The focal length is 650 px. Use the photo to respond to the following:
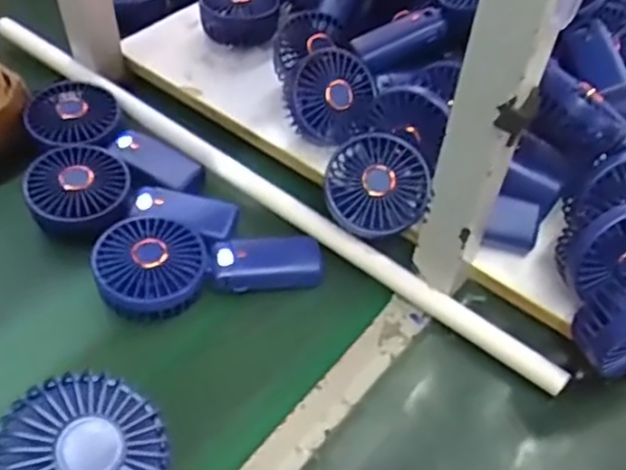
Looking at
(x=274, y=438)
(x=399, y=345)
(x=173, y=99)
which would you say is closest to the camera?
(x=274, y=438)

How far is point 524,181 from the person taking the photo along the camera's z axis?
1.823 feet

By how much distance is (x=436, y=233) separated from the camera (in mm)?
485

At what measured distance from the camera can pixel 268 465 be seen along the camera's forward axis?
45.3 cm

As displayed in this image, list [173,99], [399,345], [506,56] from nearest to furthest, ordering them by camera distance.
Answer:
[506,56] → [399,345] → [173,99]

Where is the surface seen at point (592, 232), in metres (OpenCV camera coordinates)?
(0.204, -0.002, 0.470)

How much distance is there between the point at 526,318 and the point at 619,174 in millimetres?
136

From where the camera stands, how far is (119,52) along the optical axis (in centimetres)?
67.5

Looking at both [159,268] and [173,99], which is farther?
[173,99]

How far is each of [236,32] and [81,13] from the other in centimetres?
15.7

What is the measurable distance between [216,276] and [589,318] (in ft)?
0.927

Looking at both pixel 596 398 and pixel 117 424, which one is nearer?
pixel 117 424

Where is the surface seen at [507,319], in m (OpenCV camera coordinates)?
(0.161, 0.070, 0.536)

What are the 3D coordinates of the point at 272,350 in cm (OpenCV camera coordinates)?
(-3.2, 9.0, 51.1)

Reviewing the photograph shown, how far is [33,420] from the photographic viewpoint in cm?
31.7

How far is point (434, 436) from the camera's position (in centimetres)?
48.0

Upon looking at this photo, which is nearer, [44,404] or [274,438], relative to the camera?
[44,404]

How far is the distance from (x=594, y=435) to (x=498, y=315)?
0.115 metres

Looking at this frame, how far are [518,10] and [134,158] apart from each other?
39.8cm

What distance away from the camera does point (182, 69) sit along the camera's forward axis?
26.92 inches

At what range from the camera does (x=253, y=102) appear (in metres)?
0.648

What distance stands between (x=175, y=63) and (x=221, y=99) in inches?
3.03

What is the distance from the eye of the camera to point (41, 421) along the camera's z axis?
0.316 metres
